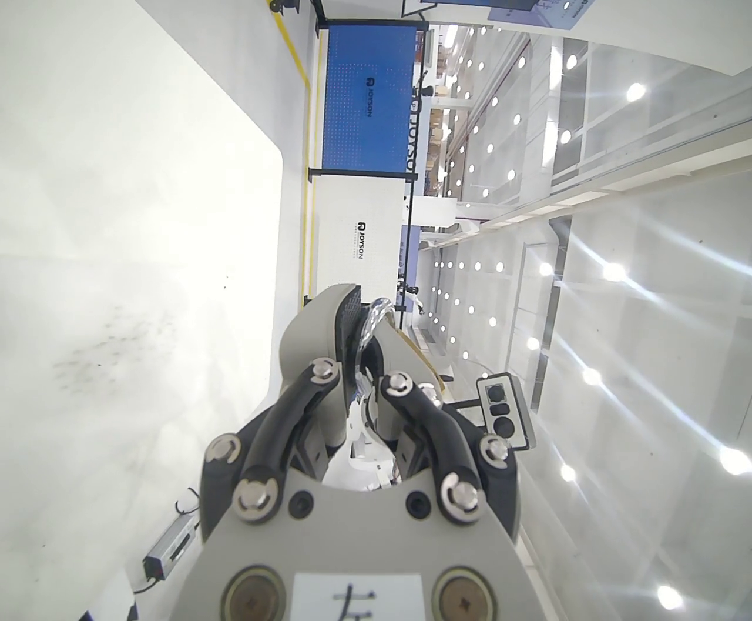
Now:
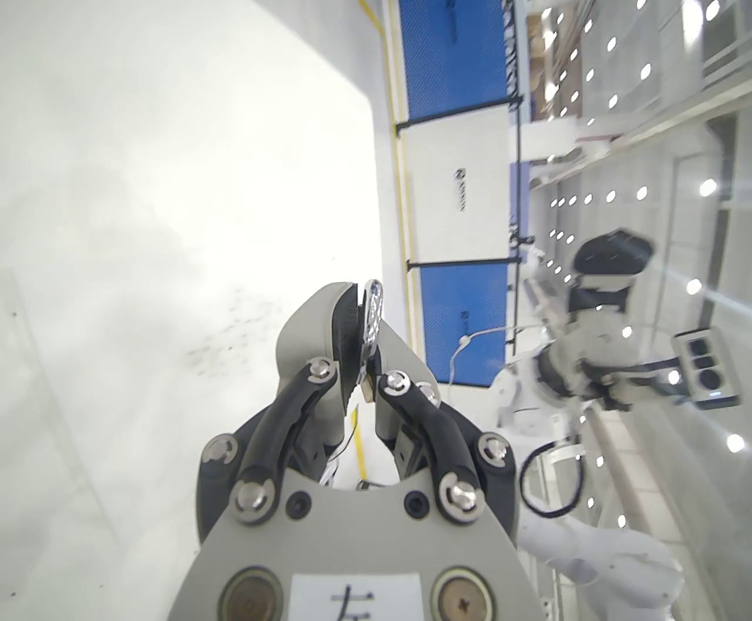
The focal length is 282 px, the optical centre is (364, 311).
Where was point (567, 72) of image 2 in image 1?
[455, 163]
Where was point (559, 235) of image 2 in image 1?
[438, 291]
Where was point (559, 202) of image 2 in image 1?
[440, 264]
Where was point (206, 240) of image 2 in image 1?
[94, 256]
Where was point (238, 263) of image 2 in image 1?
[123, 281]
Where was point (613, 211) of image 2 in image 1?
[478, 277]
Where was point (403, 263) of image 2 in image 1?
[300, 298]
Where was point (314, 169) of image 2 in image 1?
[218, 204]
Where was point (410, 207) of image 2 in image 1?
[314, 246]
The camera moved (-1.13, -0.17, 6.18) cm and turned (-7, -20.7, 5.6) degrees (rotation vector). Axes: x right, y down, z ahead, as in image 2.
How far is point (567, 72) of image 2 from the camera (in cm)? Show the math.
Match in image 1: (455, 163)
Lens distortion: too large to triangulate
Depth by eye ≈ 499.8 cm
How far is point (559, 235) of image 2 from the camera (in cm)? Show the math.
Match in image 1: (438, 291)
Lens distortion: small
Without the rotation = (438, 291) rotated by (7, 20.7, -5.6) degrees = (562, 234)
Shift in x = 562 − 559 = 3 px, too small to triangulate
Depth by eye ≈ 586.5 cm
